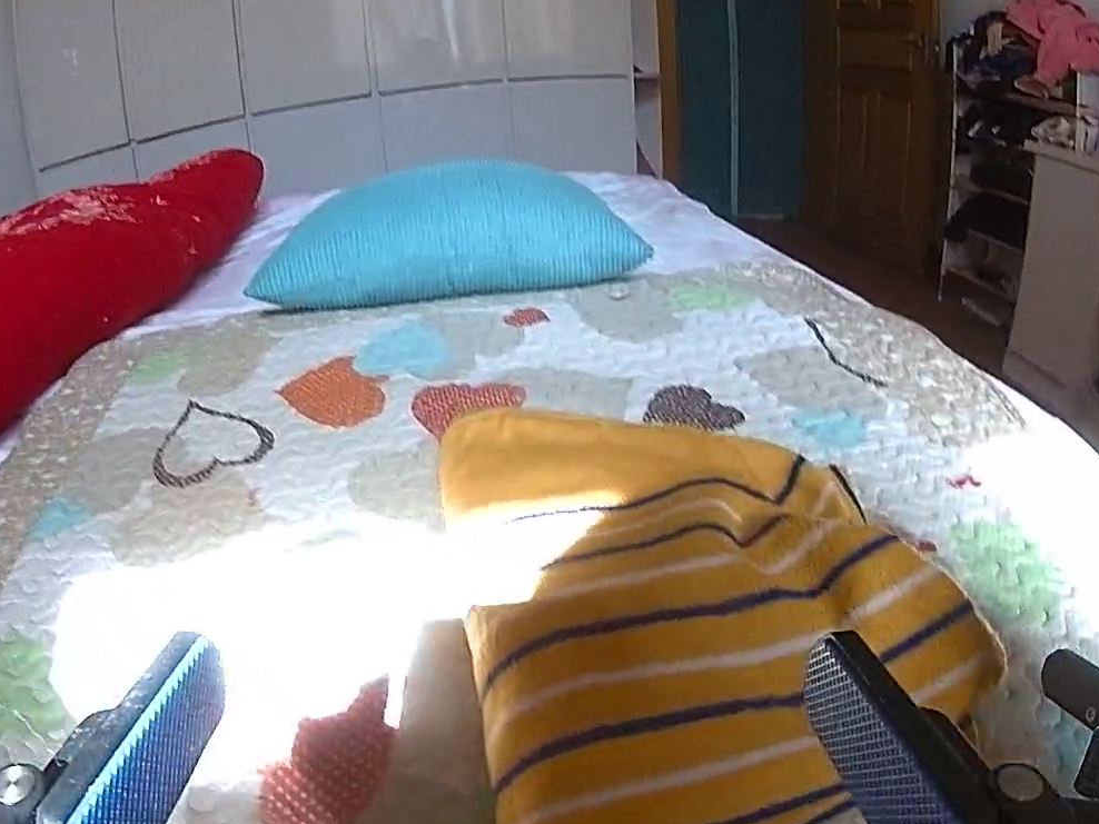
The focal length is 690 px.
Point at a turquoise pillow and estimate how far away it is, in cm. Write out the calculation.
Position in the image: (445, 235)
Edges: (277, 247), (615, 214)
Span in pixels = √((615 - 277)² + (247 - 214)²) = 340 px
True span ≈ 37.3 cm
Depth = focal length × true span / span in pixels = 690 × 37.3 / 340 = 75.7 cm
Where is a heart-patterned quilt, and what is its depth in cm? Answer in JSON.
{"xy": [256, 488], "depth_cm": 45.8}
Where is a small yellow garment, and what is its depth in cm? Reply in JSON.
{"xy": [669, 634], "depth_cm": 24.0}
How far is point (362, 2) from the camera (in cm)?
181.9
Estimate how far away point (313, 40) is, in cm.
185.7
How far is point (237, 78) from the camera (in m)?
1.883
